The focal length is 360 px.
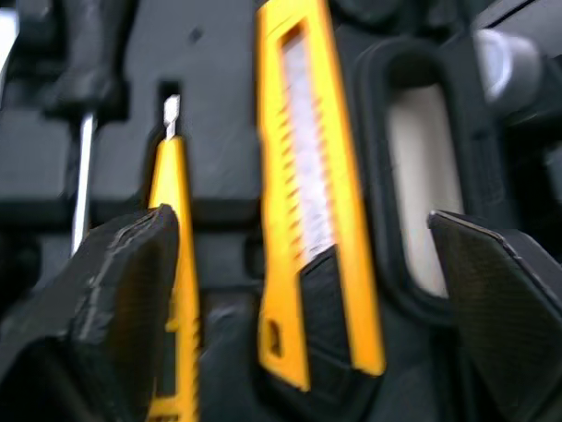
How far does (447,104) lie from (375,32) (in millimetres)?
44

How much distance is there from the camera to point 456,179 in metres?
0.132

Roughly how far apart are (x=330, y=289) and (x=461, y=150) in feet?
0.238

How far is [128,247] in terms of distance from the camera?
0.068 m

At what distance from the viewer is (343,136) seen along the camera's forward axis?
11.6cm

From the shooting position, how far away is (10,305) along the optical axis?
10.5cm

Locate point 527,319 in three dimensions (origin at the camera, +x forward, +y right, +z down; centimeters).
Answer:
(6.3, 4.4, 1.9)

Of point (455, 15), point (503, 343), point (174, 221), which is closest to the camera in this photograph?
point (503, 343)

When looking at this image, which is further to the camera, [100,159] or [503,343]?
[100,159]

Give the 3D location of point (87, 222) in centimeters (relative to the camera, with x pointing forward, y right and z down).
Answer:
(11.3, -6.1, 0.3)

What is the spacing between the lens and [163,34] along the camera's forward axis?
0.135 metres

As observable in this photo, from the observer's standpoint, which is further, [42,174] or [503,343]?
[42,174]

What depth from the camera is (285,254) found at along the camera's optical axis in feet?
0.381

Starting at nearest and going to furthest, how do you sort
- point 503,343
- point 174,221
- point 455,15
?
1. point 503,343
2. point 174,221
3. point 455,15

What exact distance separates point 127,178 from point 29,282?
43 mm

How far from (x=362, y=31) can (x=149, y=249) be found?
5.09 inches

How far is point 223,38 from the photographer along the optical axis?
13.5 cm

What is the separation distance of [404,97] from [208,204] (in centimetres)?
8.9

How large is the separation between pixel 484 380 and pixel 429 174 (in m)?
0.077

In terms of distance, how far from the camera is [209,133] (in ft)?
0.410

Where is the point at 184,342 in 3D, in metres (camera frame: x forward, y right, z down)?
(0.106, -0.028, 0.038)

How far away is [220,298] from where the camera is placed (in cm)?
11.5
